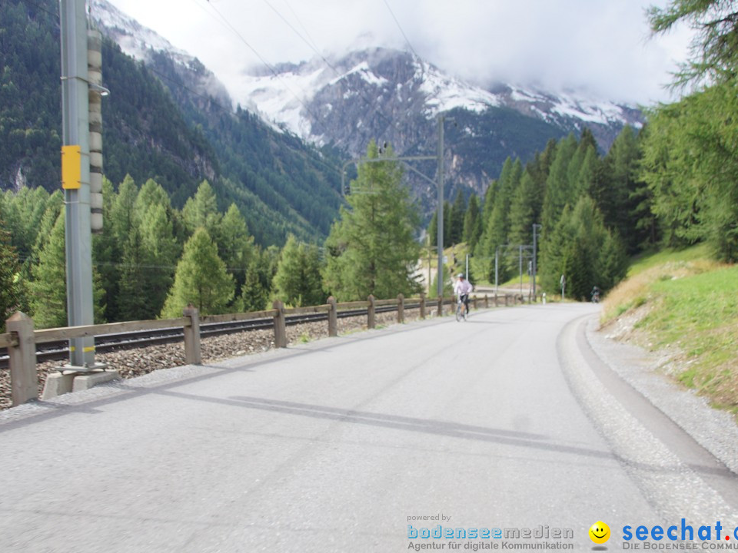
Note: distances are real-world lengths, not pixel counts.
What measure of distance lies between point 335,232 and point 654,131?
28123 mm

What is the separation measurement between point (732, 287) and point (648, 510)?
37.3ft

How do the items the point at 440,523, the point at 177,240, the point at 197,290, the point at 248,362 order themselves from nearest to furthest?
the point at 440,523, the point at 248,362, the point at 197,290, the point at 177,240

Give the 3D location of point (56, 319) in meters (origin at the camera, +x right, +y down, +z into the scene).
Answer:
(-23.51, 3.26, 40.98)

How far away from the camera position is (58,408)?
6071mm

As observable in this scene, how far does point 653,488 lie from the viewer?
3947mm

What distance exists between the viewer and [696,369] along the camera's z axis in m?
8.20

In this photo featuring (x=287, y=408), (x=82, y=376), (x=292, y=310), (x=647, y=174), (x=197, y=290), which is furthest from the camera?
(x=197, y=290)

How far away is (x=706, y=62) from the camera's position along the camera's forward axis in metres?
20.6

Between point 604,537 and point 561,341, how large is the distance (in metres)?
13.1

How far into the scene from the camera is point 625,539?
10.4 ft

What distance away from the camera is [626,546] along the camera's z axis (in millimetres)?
3094

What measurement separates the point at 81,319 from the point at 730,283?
46.6ft

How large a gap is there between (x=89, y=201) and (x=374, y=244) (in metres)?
36.8

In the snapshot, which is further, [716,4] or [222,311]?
[222,311]

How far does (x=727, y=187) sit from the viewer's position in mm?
21894

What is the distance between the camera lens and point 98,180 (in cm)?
806

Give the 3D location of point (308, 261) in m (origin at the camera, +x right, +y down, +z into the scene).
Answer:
(-7.72, -1.91, 70.36)

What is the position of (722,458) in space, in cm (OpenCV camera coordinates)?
(288, 149, 462)

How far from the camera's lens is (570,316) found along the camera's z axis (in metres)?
32.8

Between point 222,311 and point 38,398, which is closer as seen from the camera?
point 38,398

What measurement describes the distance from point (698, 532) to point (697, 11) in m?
22.2

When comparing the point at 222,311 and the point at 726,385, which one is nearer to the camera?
the point at 726,385
